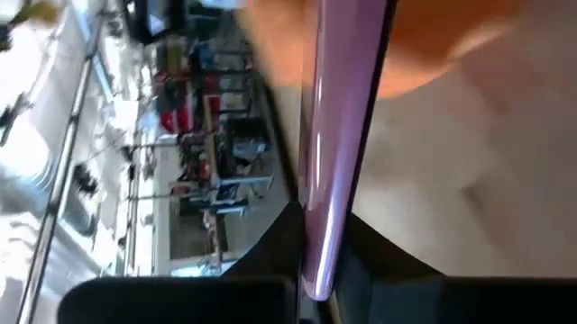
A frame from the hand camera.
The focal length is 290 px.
**Which is nearest the camera out of the point at 416,220 and the point at 364,166?
[A] the point at 364,166 [B] the point at 416,220**
[B] the point at 416,220

**Which sits in front relative to the camera, the point at 489,141 or the point at 421,206?
[A] the point at 421,206 [B] the point at 489,141**
[B] the point at 489,141

**Range to the point at 429,228?
[A] 364 millimetres [B] 258 millimetres [C] 514 millimetres [D] 727 millimetres**
[B] 258 millimetres

**Has the point at 506,122 got more than 100 millimetres of space between it and the camera?
[A] Yes [B] No**
[A] Yes

**How much is the distance from the point at 429,228 to the point at 421,206?
[A] 20 millimetres [B] 56 millimetres [C] 34 millimetres [D] 94 millimetres**
[A] 20 millimetres

**Tell me how far into the scene the point at 447,97 sits, measured from the camera.
[A] 368 millimetres [B] 229 millimetres**
[B] 229 millimetres

